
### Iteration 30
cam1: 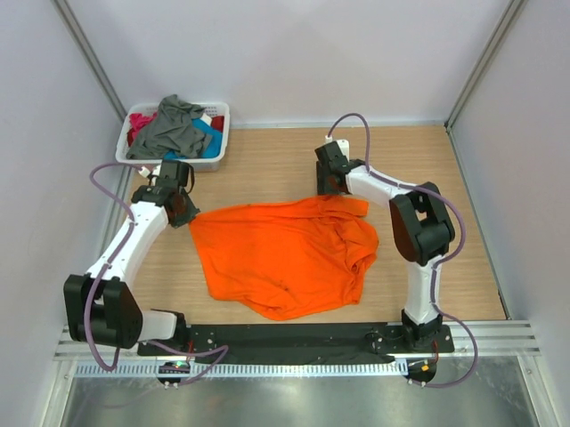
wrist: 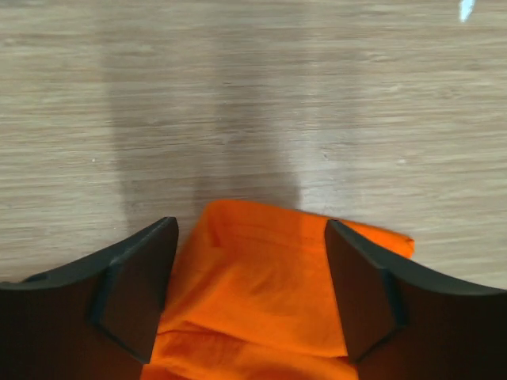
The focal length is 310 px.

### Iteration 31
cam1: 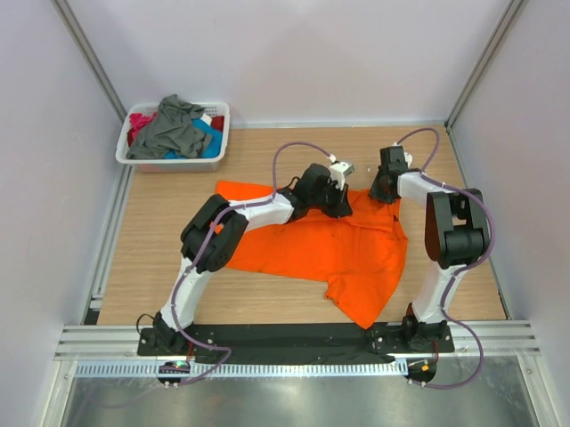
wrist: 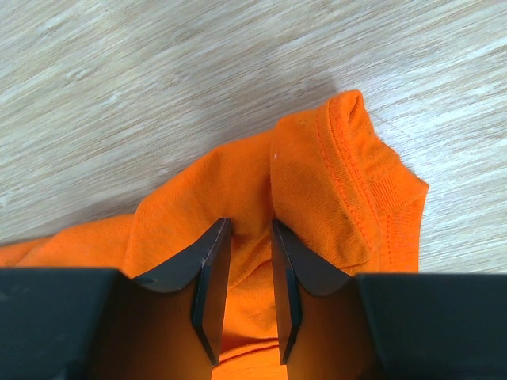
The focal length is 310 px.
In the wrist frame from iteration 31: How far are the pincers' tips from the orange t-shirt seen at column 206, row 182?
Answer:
From the end effector fingertips to the orange t-shirt seen at column 206, row 182 it is 30 mm.
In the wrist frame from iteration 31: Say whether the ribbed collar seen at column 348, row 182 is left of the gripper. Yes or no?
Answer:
no
